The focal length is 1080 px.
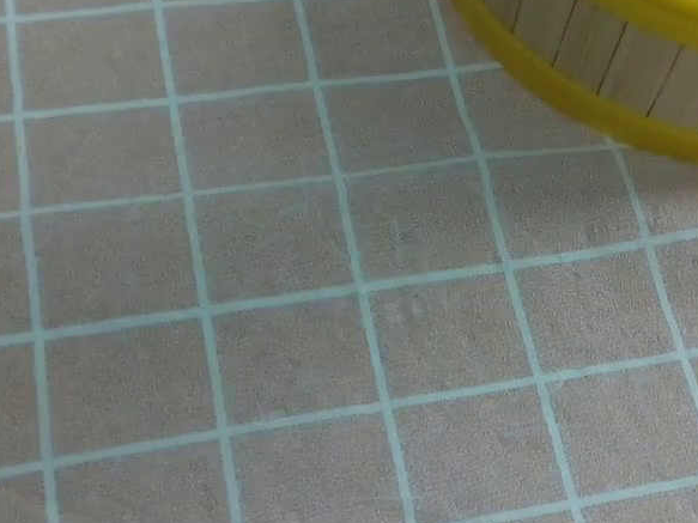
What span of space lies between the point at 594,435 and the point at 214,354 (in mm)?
118

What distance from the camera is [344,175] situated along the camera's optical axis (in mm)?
360

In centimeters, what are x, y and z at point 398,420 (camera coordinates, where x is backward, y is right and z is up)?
(-32.2, 1.5, -4.8)

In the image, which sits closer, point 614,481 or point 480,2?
point 614,481

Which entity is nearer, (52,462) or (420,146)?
(52,462)

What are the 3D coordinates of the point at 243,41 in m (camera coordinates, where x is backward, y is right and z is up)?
(-0.382, -0.036, 0.076)

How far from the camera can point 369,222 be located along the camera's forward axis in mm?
353

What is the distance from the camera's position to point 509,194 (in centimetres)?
36.1

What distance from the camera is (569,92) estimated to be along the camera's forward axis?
0.37 metres

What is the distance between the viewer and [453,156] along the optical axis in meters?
0.37

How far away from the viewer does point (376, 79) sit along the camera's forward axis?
37.9 centimetres

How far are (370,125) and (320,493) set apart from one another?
130 mm

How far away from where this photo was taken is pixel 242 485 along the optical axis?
31.0cm

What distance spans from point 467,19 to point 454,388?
0.463 feet

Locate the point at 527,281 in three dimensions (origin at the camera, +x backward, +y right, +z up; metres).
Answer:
(-0.347, 0.058, -0.007)

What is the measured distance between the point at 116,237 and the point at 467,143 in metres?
0.12

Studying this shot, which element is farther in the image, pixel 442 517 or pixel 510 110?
pixel 510 110

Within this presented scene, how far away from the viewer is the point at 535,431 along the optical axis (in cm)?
32.3

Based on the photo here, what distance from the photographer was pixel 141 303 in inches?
13.14

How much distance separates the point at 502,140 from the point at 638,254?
0.06 m

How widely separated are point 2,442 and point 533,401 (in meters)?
0.15
